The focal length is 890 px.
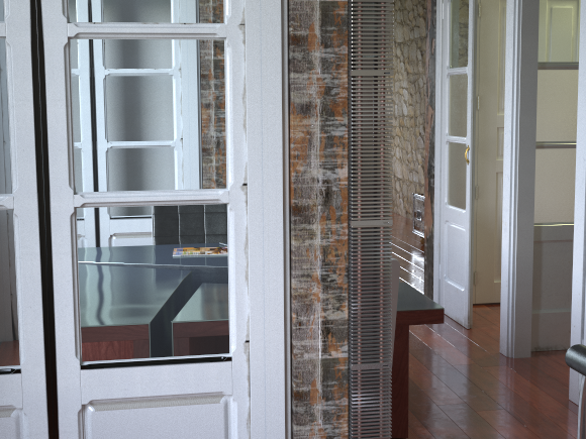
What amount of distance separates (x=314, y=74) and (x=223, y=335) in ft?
2.44

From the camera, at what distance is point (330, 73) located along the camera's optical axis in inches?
92.4

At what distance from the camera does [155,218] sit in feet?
7.72

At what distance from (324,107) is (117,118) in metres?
0.54

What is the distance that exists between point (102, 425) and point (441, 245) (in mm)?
3913

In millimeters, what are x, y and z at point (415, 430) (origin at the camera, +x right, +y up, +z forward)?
(529, -910, 3867)

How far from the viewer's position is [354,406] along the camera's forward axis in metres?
2.45

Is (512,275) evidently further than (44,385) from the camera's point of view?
Yes

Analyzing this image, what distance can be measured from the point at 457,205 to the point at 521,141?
39.3 inches

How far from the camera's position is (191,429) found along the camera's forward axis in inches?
96.0

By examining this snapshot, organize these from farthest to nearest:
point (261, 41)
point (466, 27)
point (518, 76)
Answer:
point (466, 27)
point (518, 76)
point (261, 41)

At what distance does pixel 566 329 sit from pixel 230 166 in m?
3.29

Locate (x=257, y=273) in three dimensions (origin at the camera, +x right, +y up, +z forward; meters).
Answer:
(-0.10, -0.15, 2.39)

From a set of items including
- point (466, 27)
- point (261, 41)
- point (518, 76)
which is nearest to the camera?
point (261, 41)

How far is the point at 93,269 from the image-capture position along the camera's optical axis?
7.68 feet

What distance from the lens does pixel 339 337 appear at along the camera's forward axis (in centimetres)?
244

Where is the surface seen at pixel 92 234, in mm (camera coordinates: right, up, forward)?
(-522, -39, 2329)

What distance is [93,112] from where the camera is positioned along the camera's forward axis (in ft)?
7.51

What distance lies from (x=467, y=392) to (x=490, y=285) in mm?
1938

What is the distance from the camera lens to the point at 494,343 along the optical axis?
523cm

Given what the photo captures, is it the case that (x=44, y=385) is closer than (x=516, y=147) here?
Yes

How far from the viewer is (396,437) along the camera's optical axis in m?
3.76
